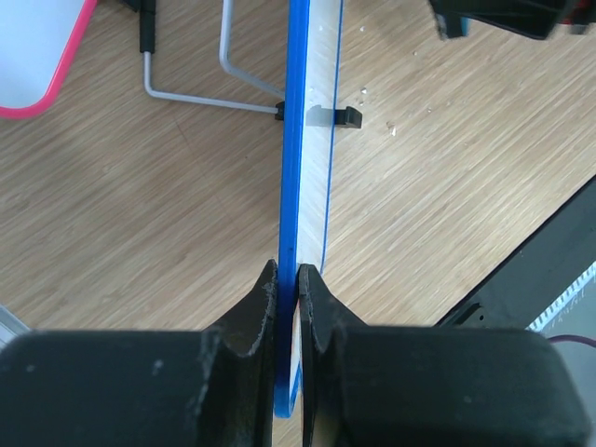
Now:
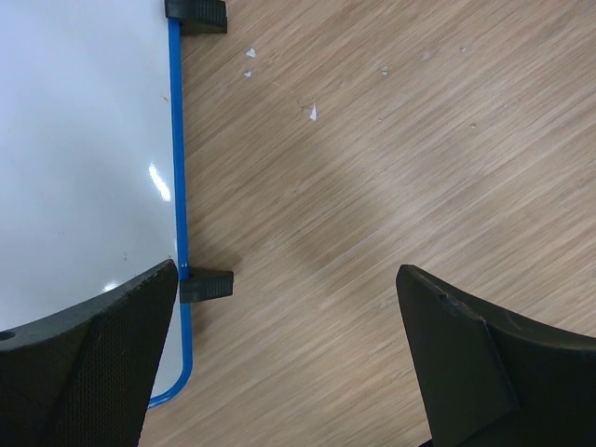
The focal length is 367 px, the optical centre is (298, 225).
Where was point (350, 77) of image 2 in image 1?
[413, 112]
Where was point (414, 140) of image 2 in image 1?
[440, 150]
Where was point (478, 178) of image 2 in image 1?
[465, 172]
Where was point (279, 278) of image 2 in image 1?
[368, 233]
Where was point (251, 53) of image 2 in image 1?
[364, 91]
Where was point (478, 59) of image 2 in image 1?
[469, 108]
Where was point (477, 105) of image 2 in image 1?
[467, 133]
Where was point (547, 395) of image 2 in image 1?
on the gripper
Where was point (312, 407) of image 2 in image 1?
[379, 314]
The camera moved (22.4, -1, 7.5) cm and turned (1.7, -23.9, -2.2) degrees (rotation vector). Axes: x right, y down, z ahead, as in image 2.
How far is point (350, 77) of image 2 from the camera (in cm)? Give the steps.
Same point in image 1: (413, 112)
Lens distortion: small
Without the rotation = (413, 112) rotated by (-1.7, 23.9, 2.2) degrees = (624, 104)
Shift in x = 624 - 350 = 274 px
Pixels from centre = 624 - 298 = 326 px
Depth = (focal length * move right - pixels from centre * move ahead) / shift = (367 * 22.4 - 326 * 7.5) / 274 = (8220.8 - 2445) / 274 = 5775.8 / 274 = 21.1 cm
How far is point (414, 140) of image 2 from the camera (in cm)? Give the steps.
Same point in image 1: (440, 150)
Lens distortion: small
Without the rotation = (440, 150) rotated by (-1.7, 23.9, 2.2) degrees = (668, 150)
Shift in x = 668 - 414 = 254 px
Pixels from centre = 668 - 298 = 370 px
Depth = (focal length * move right - pixels from centre * move ahead) / shift = (367 * 22.4 - 370 * 7.5) / 254 = (8220.8 - 2775) / 254 = 5445.8 / 254 = 21.4 cm
